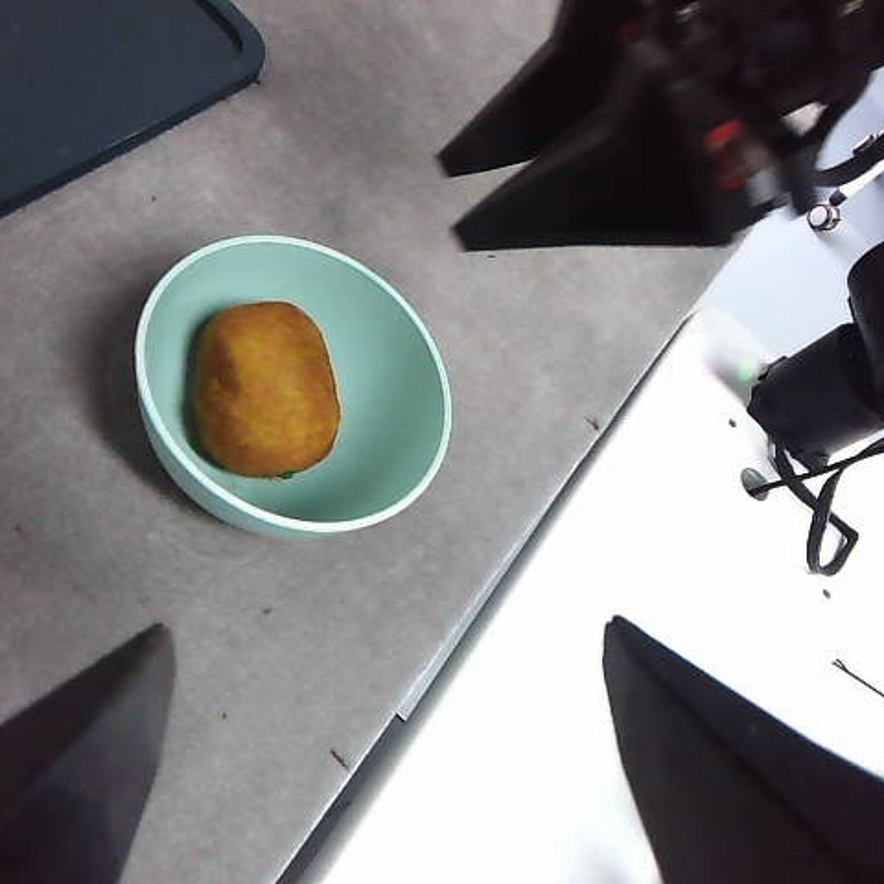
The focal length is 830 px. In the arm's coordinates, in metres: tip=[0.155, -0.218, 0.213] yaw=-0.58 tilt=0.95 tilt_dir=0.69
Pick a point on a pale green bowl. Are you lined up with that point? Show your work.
Pale green bowl: pixel (383, 461)
Spot straight below the gripper: (167, 809)
Error right in the image ≈ 0.063 m
Error up in the image ≈ 0.128 m
Image right, in the arm's axes = (cos(yaw), sin(yaw)) = (cos(-0.58), sin(-0.58)) = (0.836, -0.548)
Image up, in the arm's axes = (-sin(yaw), cos(yaw)) = (0.548, 0.836)
Move = error right × image right + error up × image up = 0.063 × (0.836, -0.548) + 0.128 × (0.548, 0.836) = (0.123, 0.072) m
Target = tip + move = (0.155, -0.218) + (0.123, 0.072) = (0.278, -0.146) m
Distance to move = √(0.123² + 0.072²) = 0.143 m
Lined up (within 0.02 m)? 0.143 ≥ 0.02, so no
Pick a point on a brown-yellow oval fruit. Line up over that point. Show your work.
Brown-yellow oval fruit: pixel (264, 385)
Spot straight below the gripper: (167, 809)
Error right in the image ≈ 0.006 m
Error up in the image ≈ 0.137 m
Image right, in the arm's axes = (cos(yaw), sin(yaw)) = (cos(-0.58), sin(-0.58)) = (0.836, -0.548)
Image up, in the arm's axes = (-sin(yaw), cos(yaw)) = (0.548, 0.836)
Move = error right × image right + error up × image up = 0.006 × (0.836, -0.548) + 0.137 × (0.548, 0.836) = (0.080, 0.111) m
Target = tip + move = (0.155, -0.218) + (0.080, 0.111) = (0.235, -0.107) m
Distance to move = √(0.080² + 0.111²) = 0.137 m
Lined up before moving (within 0.02 m)? 0.137 ≥ 0.02, so no
